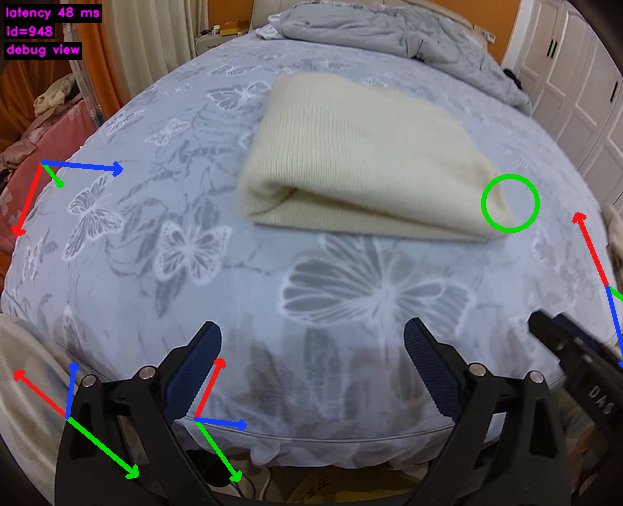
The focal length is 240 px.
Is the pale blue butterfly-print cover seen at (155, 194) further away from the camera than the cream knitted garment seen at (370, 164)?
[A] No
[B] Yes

[B] Yes

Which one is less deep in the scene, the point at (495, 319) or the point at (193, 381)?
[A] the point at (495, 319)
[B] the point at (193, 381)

[B] the point at (193, 381)

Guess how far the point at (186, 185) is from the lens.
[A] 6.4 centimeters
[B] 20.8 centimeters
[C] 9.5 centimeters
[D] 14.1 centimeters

[B] 20.8 centimeters

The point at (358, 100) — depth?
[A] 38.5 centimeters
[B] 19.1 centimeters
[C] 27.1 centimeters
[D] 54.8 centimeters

[B] 19.1 centimeters

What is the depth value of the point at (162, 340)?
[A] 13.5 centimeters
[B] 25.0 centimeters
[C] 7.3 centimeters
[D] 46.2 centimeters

[A] 13.5 centimeters

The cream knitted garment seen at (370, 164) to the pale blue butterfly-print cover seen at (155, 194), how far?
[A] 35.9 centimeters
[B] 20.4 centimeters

[B] 20.4 centimeters

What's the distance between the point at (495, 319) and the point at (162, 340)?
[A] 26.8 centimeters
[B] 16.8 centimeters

[A] 26.8 centimeters

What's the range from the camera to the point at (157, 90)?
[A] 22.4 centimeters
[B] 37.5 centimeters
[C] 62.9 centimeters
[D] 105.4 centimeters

[B] 37.5 centimeters

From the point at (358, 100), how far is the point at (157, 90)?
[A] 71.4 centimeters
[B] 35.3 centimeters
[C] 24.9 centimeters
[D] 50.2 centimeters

[D] 50.2 centimeters

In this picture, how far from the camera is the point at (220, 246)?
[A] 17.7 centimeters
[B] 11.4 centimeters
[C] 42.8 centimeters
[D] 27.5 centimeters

[A] 17.7 centimeters

